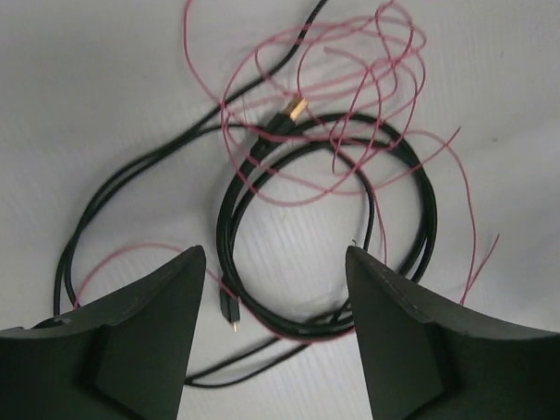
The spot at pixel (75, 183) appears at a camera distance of 7.3 in.
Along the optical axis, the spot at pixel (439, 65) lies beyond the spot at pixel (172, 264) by 4.3 in.
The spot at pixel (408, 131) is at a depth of 9.2 in.
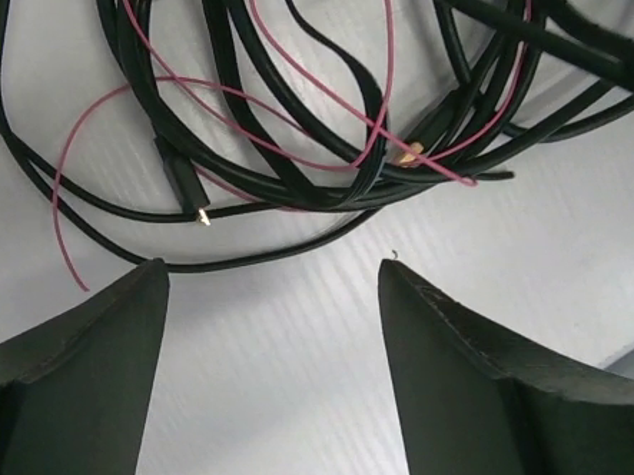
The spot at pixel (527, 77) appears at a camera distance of 8.2 in.
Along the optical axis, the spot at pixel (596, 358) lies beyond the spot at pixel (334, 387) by 1.3 in.
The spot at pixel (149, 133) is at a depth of 7.3 in.
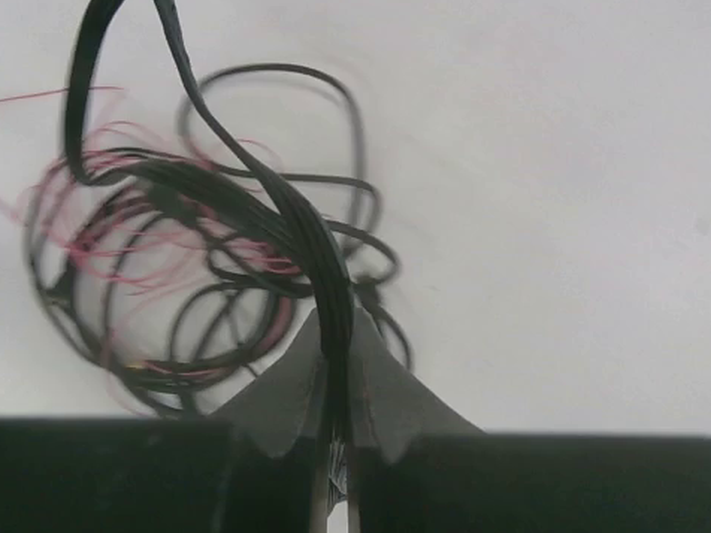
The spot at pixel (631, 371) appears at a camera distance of 16.3 in.
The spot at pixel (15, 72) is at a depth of 17.0 in.
